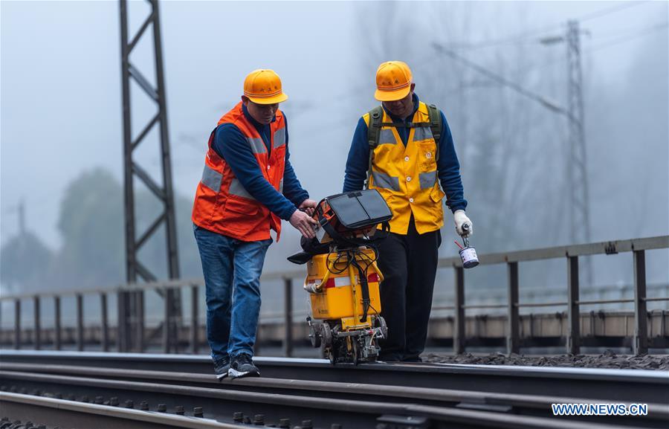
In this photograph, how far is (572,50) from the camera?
55.8 metres

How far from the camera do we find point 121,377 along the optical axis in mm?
15211

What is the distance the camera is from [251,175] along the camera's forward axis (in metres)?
12.2

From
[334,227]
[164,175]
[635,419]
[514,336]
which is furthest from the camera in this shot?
[164,175]

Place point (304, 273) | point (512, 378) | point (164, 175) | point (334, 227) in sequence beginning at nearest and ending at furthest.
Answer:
point (512, 378) < point (334, 227) < point (304, 273) < point (164, 175)

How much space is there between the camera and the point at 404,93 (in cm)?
1248

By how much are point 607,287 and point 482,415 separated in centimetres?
3211

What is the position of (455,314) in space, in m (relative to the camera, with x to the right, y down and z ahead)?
(1.20, 0.99, 19.61)

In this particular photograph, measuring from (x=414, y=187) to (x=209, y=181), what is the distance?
131cm

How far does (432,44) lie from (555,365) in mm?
41666

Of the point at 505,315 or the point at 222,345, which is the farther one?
the point at 505,315

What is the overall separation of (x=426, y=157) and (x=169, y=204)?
72.9 ft

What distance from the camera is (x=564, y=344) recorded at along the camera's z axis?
2002 centimetres

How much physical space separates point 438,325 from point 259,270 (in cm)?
1360

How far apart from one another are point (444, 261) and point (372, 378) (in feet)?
29.1

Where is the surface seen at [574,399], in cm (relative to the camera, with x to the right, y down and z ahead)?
(103, 79, 851)

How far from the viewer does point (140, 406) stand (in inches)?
493

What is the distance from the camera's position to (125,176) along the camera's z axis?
3478cm

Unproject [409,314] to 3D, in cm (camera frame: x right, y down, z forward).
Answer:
(50, 66, 1316)

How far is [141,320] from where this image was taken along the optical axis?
32.4 metres

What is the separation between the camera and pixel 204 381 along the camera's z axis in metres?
12.8

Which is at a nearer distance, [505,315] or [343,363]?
[343,363]

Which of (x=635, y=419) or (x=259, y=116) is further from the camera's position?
(x=259, y=116)
